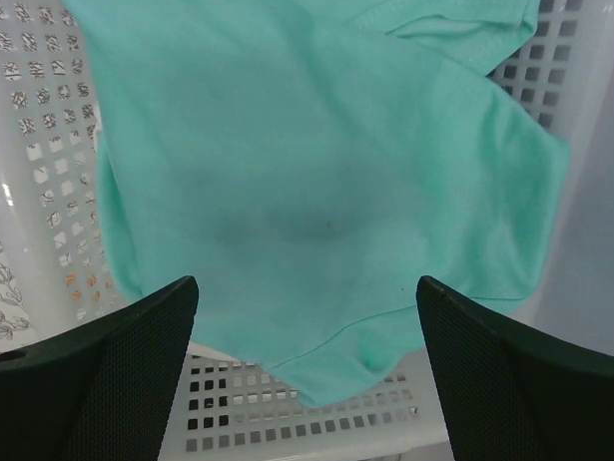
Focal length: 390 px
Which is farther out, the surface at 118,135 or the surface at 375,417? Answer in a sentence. The more distant is the surface at 375,417.
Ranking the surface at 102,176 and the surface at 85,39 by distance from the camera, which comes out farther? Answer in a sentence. The farther one is the surface at 102,176.
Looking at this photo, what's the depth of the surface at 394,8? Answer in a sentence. The depth is 19.3 cm.
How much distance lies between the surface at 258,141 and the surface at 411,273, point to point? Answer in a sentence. They're about 11.6 cm apart.
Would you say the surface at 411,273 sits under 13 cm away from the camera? no
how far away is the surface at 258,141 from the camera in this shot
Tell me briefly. Close to 18.2 cm.
